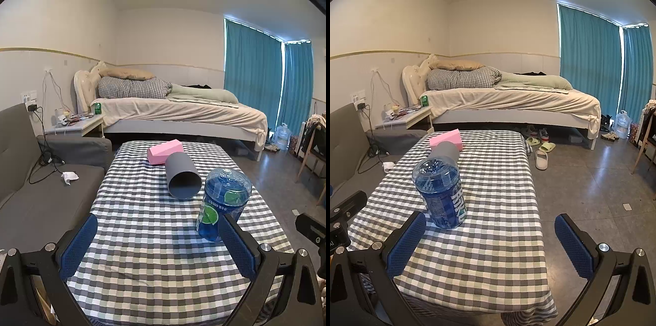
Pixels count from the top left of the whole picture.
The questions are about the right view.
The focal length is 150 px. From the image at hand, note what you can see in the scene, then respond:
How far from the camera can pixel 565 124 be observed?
1.431m

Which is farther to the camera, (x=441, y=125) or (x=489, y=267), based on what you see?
(x=441, y=125)

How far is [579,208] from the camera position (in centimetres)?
86.8

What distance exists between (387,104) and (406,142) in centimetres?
73.7

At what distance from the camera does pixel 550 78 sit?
1.716m

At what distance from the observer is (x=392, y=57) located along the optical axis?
1059 mm

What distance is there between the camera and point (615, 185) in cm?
102.4

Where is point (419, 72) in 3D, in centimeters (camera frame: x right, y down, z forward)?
(-88.1, -109.5, 147.8)

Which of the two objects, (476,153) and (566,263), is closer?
(476,153)

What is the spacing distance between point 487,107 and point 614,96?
118.78 inches

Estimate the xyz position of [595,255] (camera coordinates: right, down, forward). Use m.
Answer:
(0.052, 0.046, 0.055)

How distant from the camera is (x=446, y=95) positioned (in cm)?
145.1

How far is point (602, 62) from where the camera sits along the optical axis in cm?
206.4

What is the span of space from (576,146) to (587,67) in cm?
203.2

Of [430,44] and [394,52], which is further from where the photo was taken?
[430,44]

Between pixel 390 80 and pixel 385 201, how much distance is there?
148.8 cm

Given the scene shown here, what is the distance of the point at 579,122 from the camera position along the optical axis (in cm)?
138.9
